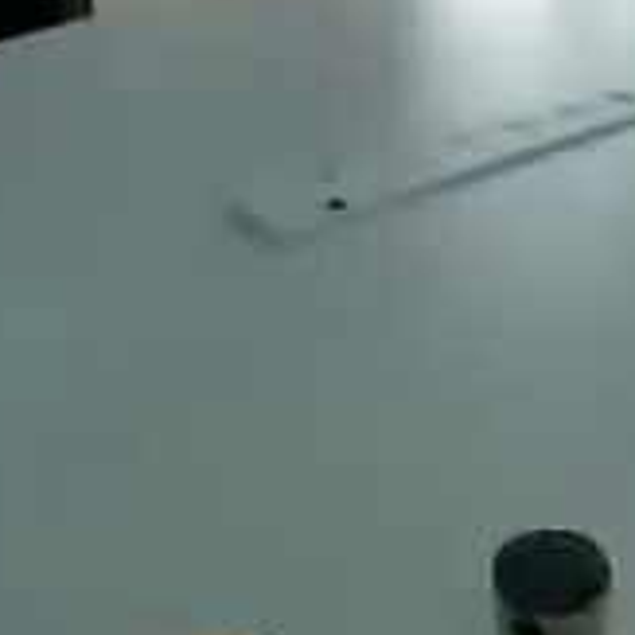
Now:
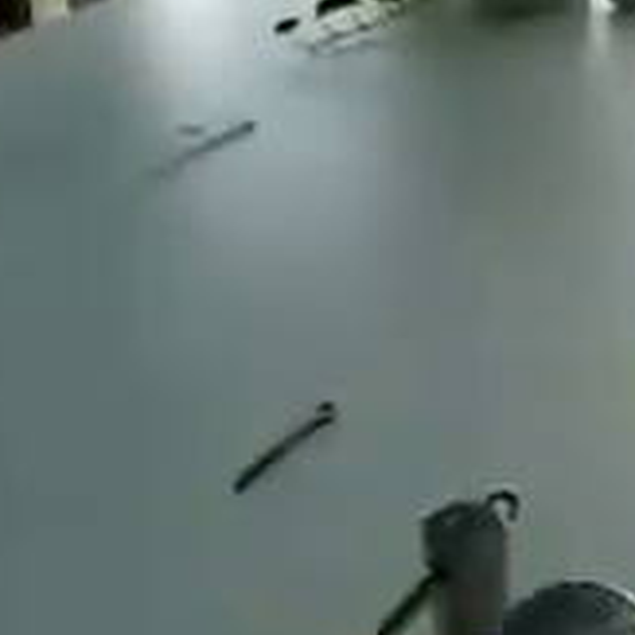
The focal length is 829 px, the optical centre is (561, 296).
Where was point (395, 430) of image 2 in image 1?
out of view
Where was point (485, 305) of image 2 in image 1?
out of view
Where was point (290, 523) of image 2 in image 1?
out of view
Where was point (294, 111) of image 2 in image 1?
out of view
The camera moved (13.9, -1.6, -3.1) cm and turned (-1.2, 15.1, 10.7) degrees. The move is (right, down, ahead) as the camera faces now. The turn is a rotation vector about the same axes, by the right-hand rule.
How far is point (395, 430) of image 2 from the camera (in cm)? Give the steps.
Same point in image 1: out of view, so can't triangulate
Estimated depth ≈ 29.8 cm
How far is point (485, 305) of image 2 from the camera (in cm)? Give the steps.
Same point in image 1: out of view, so can't triangulate
Estimated depth ≈ 37.1 cm
